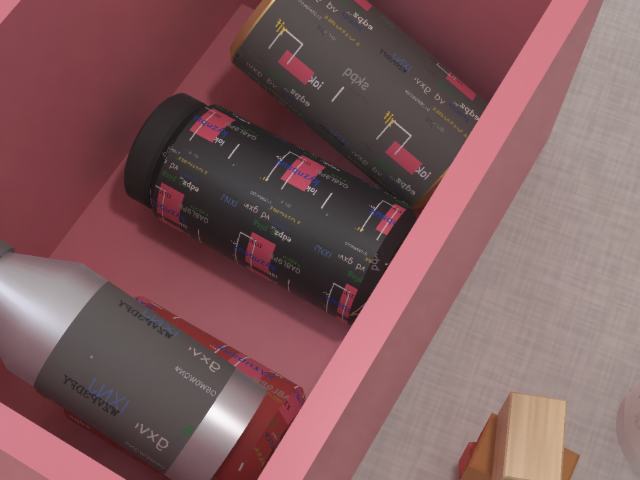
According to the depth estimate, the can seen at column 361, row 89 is 52.0 centimetres from the camera.
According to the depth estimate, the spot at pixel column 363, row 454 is 51.6 centimetres from the camera.
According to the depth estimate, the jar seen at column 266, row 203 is 51.0 centimetres from the camera.
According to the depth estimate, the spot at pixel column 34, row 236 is 53.8 centimetres from the camera.
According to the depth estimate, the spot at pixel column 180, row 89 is 60.7 centimetres from the camera.
